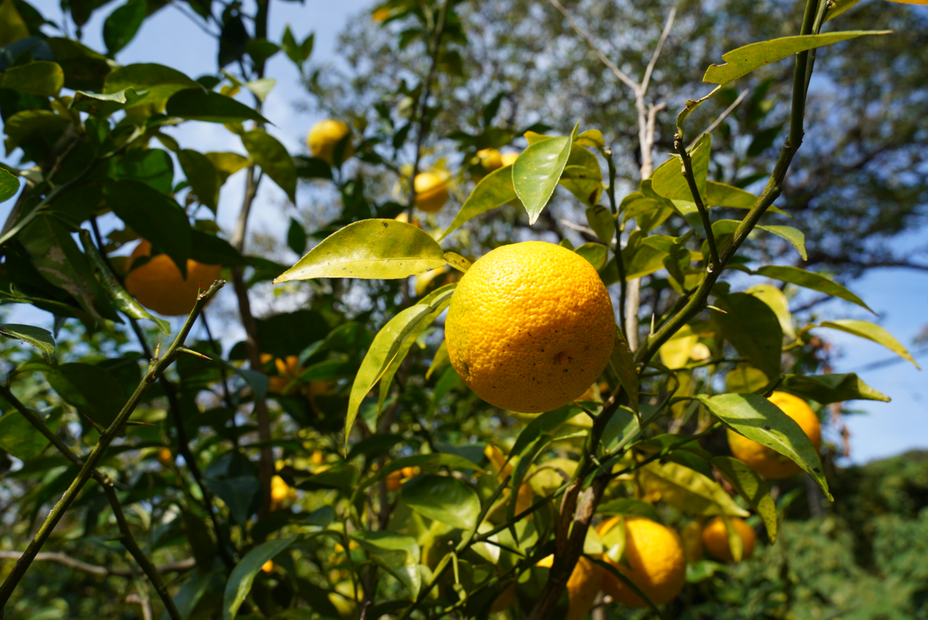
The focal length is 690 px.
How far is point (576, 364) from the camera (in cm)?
29.9
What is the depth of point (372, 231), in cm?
30.7
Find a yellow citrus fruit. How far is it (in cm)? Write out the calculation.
Pixel: (530, 326)
Edge pixels: (491, 403), (569, 251)
Size in pixels = √((569 - 491)² + (403 - 251)²) = 171 px
Physical size ≈ 7.4 cm
Distance = focal length · physical size / size in pixels = 690 · 7.4 / 171 = 29.9 cm
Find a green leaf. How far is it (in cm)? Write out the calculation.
Pixel: (771, 54)
Edge pixels: (703, 76), (890, 31)
Size in pixels = √((890 - 703)² + (76 - 31)²) = 192 px
Physical size ≈ 7.0 cm
Distance = focal length · physical size / size in pixels = 690 · 7.0 / 192 = 25.2 cm
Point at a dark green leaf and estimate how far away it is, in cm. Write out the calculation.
Pixel: (370, 252)
Edge pixels: (274, 281), (439, 245)
Size in pixels = √((439 - 274)² + (281 - 245)²) = 169 px
Physical size ≈ 7.5 cm
Distance = focal length · physical size / size in pixels = 690 · 7.5 / 169 = 30.6 cm
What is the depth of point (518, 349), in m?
0.294
